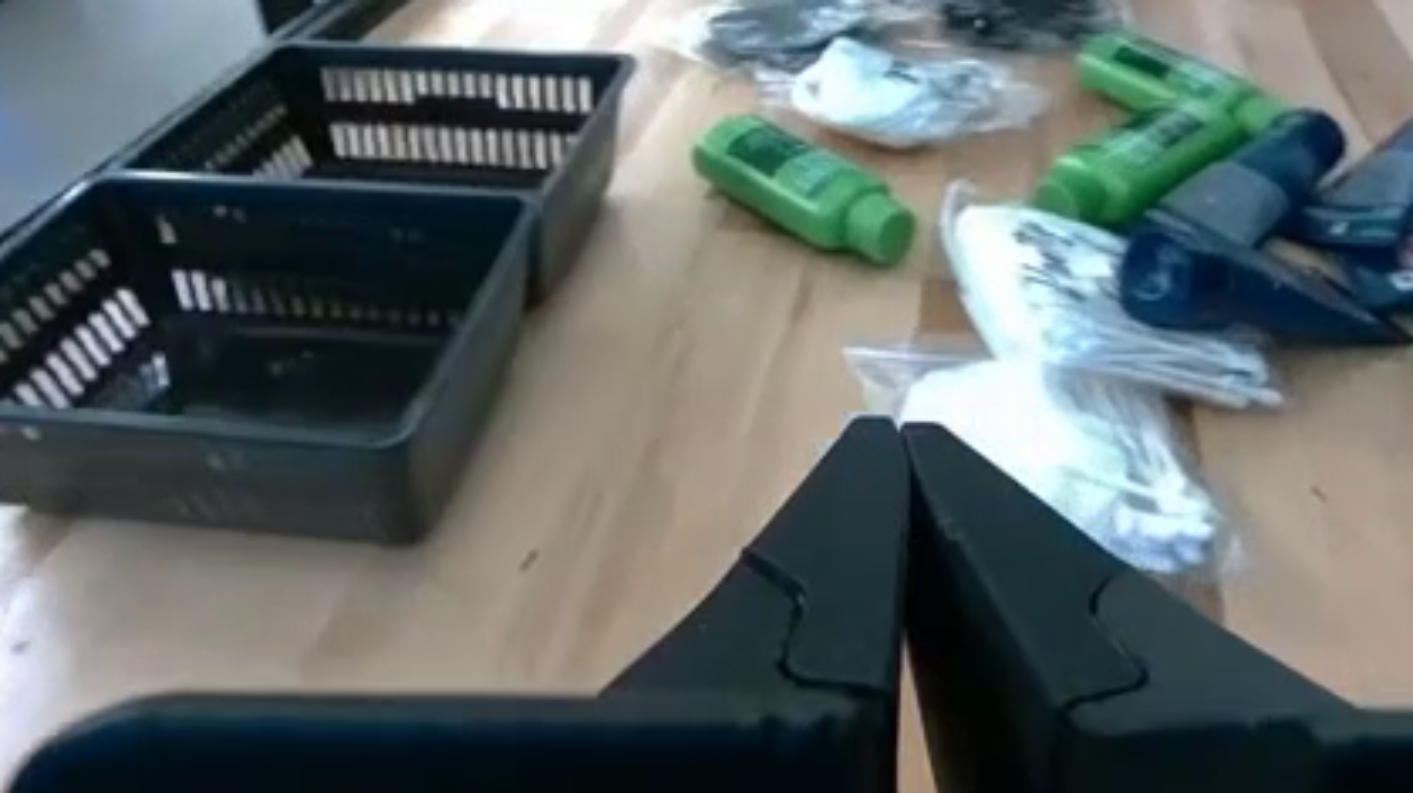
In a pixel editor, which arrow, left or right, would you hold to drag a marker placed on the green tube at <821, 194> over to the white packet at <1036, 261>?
right
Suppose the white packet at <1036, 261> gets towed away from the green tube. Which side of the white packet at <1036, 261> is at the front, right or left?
right
